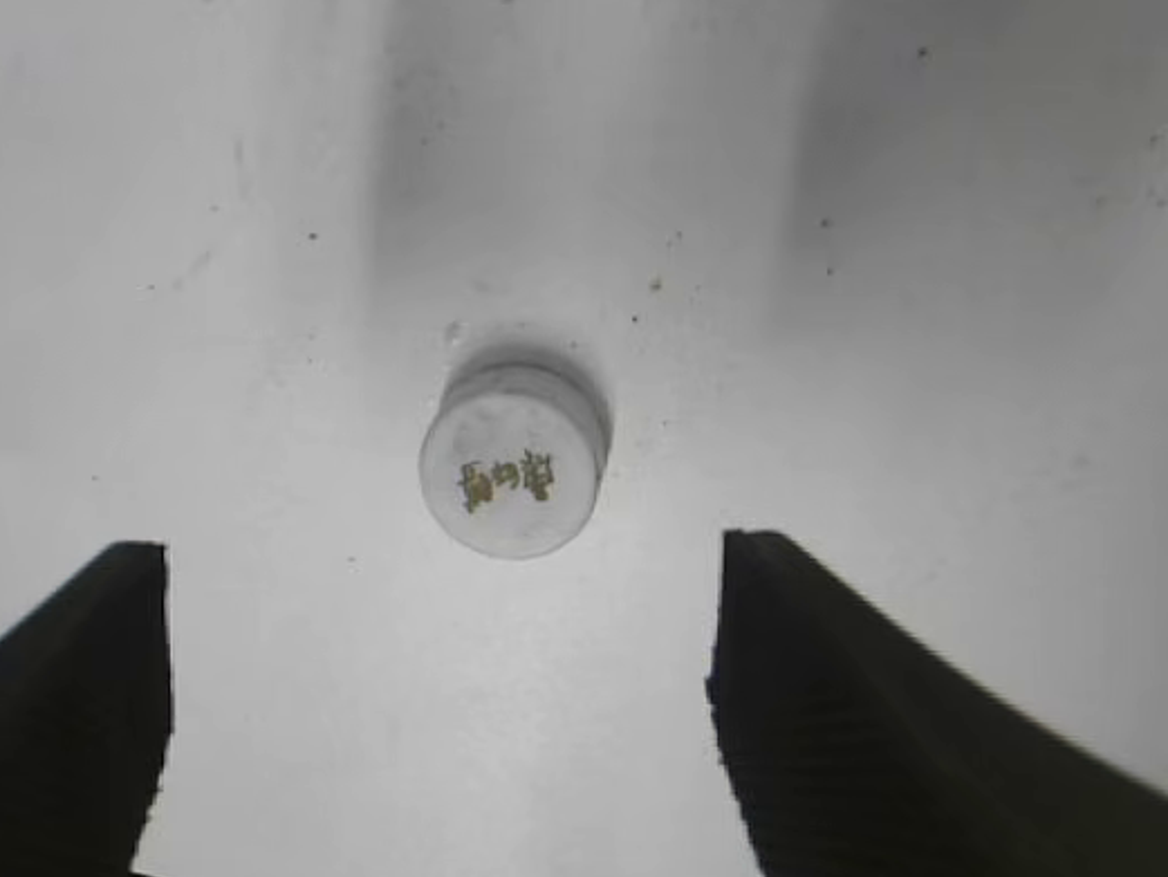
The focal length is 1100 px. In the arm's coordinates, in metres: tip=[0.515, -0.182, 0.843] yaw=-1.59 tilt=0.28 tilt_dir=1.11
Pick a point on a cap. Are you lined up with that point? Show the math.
Cap: pixel (512, 469)
Going straight down, the gripper lands at: (527, 448)
Offset right in the picture ≈ -0.002 m
Offset up in the picture ≈ -0.003 m
Picture right, in the arm's axes = (cos(yaw), sin(yaw)) = (cos(-1.59), sin(-1.59)) = (-0.019, -1.000)
Picture up, in the arm's axes = (-sin(yaw), cos(yaw)) = (1.000, -0.019)
Move = offset right × picture right + offset up × picture up = -0.002 × (-0.019, -1.000) + (-0.003) × (1.000, -0.019) = (-0.003, 0.002) m
Target = tip + move = (0.515, -0.182) + (-0.003, 0.002) = (0.512, -0.180) m
Distance to move = √((-0.003)² + 0.002²) = 0.004 m
Lined up (within 0.02 m)? 0.004 < 0.02, so yes
